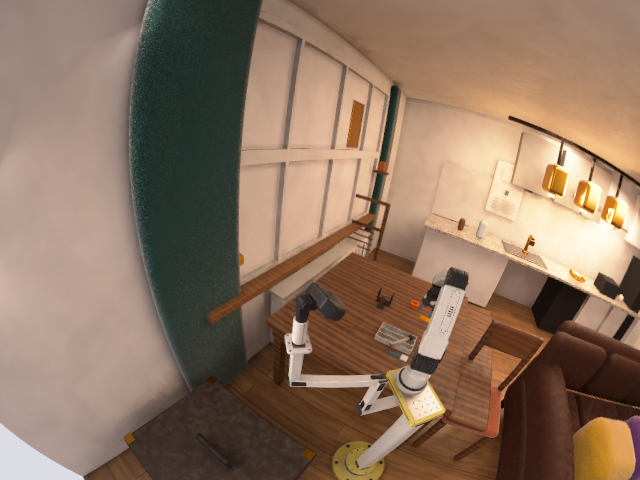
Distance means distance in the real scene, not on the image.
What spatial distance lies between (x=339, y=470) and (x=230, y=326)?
121.9 centimetres

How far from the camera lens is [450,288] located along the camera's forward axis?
0.74 metres

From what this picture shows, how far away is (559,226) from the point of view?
243.1 centimetres

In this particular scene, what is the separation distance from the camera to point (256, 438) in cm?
94.4

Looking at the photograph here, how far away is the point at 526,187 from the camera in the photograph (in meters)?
2.48

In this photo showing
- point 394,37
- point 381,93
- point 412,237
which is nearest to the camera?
point 394,37

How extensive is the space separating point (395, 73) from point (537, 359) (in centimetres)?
300.5

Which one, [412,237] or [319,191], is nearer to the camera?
[319,191]

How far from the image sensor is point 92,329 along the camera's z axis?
692 mm

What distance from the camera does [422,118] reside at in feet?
10.53

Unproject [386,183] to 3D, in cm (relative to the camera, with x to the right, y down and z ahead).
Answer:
(103.0, -87.5, 363.4)

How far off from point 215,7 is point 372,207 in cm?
291.1

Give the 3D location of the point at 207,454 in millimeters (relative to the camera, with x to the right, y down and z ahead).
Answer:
(-557, 1063, 790)

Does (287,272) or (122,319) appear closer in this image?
(122,319)

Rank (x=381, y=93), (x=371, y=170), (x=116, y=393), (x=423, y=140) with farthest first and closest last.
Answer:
(x=423, y=140) → (x=371, y=170) → (x=381, y=93) → (x=116, y=393)

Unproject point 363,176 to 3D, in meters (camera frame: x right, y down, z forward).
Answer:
(0.500, -0.730, 2.724)

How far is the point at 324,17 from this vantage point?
1.13m

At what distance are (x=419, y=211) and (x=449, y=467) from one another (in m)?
3.46

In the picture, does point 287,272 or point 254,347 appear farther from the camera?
point 254,347

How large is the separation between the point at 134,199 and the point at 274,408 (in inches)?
65.70

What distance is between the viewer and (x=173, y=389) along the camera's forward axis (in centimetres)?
120.2

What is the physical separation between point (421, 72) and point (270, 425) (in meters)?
3.06

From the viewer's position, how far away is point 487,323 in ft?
5.31
